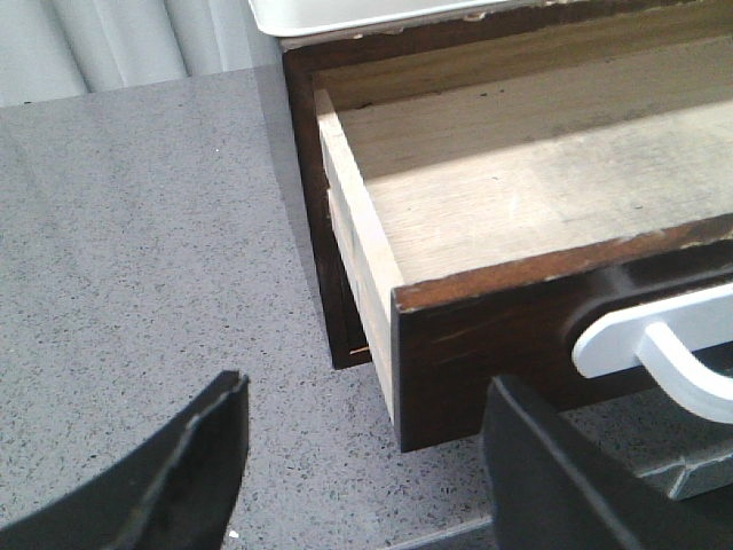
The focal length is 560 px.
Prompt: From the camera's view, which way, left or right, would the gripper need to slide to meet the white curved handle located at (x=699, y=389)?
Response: Right

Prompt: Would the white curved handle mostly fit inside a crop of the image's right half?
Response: Yes

